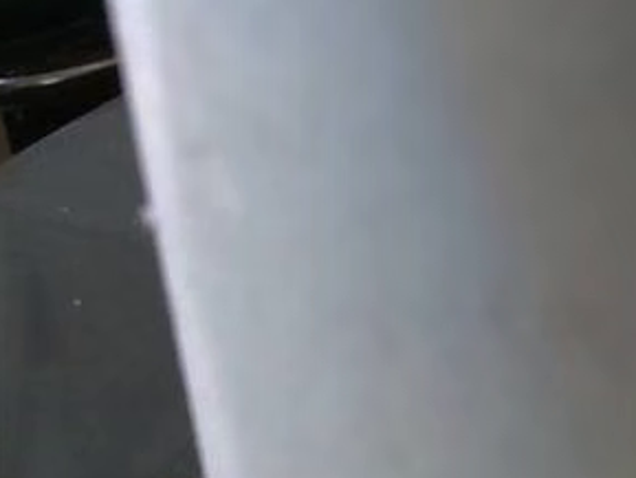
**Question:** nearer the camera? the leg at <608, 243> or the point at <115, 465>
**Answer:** the leg at <608, 243>

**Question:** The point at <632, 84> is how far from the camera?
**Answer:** about 4.3 centimeters

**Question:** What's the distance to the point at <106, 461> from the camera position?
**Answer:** about 23.4 centimeters

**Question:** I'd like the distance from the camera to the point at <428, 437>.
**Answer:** about 5.4 centimeters

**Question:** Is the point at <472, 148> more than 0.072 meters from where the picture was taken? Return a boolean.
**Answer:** false

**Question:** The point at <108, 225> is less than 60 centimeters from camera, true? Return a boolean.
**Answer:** true

